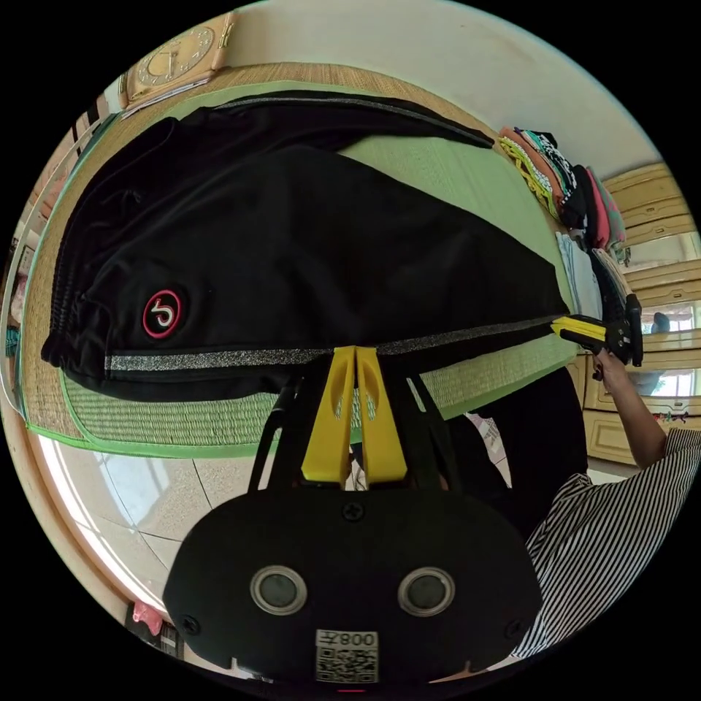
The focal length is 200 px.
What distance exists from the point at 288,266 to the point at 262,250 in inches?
1.41

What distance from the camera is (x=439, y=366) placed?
26.5 cm

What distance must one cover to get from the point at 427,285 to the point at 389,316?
79 mm

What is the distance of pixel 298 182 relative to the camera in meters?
0.197

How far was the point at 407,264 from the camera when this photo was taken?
0.834 feet

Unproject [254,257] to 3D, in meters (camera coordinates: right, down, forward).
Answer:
(-0.110, -0.111, 0.196)

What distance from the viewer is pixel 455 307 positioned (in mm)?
277

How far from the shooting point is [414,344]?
254 mm

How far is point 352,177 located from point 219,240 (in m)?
0.195

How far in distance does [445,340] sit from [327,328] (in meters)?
0.163

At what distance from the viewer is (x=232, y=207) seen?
7.12 inches

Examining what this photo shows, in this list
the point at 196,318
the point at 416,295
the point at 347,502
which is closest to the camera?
the point at 347,502

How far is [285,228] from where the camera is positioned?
20.4 centimetres

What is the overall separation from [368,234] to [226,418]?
0.910 ft

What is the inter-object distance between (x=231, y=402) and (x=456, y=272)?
35.4cm

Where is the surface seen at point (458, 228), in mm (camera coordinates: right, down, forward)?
(181, -224, 287)

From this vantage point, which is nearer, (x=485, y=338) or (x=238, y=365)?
(x=238, y=365)

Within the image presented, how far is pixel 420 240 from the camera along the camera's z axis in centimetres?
26.2

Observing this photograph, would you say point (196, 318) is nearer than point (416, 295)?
Yes

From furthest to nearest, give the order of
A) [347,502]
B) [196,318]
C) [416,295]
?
[416,295] > [196,318] > [347,502]

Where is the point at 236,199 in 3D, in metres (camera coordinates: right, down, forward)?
(-0.141, -0.190, 0.180)

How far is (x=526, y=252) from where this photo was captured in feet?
1.165

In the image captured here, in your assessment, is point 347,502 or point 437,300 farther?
point 437,300
